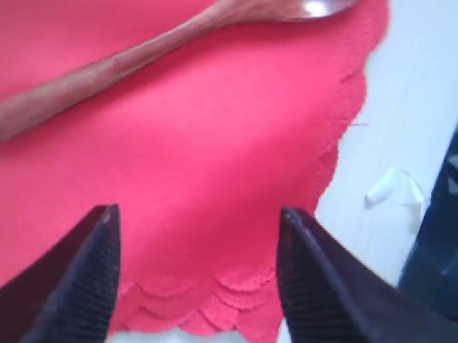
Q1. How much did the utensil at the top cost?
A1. The photo can't tell me that

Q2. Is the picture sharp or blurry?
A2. It's rather blurry

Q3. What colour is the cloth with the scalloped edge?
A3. Bright pinkish red

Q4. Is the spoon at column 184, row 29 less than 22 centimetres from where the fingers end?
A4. yes

